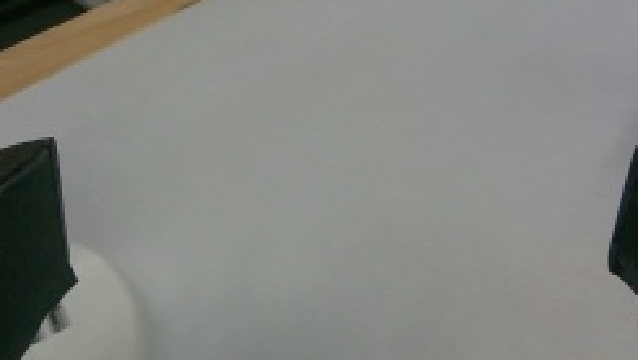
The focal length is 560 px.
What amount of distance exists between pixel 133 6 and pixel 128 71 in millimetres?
126

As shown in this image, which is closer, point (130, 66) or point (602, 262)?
point (602, 262)

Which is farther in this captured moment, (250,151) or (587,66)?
(587,66)

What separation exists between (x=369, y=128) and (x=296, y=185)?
0.202ft

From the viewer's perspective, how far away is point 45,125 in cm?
32.7

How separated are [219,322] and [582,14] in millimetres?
346

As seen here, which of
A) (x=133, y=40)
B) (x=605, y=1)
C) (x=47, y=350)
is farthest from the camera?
(x=605, y=1)

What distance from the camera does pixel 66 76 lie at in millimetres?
364

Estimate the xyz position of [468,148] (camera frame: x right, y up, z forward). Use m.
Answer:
(0.080, 0.017, 0.311)

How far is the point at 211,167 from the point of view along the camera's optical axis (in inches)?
11.86

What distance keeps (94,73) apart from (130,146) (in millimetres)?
85

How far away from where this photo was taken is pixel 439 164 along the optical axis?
0.992 ft

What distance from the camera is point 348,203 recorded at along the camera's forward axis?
0.928ft

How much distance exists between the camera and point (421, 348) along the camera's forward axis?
0.747 ft

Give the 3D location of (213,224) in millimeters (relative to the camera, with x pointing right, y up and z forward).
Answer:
(-51, -21, 272)

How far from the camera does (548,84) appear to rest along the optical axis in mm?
354

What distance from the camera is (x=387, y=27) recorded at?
0.41 metres

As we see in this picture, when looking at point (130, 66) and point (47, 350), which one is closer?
point (47, 350)

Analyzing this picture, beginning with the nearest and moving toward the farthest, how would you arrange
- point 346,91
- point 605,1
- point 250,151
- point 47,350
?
point 47,350
point 250,151
point 346,91
point 605,1

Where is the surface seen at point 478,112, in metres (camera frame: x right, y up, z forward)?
(0.093, 0.040, 0.335)

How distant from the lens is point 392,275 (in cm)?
25.2

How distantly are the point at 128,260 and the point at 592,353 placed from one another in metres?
0.20

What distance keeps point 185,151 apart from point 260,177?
4.8 centimetres
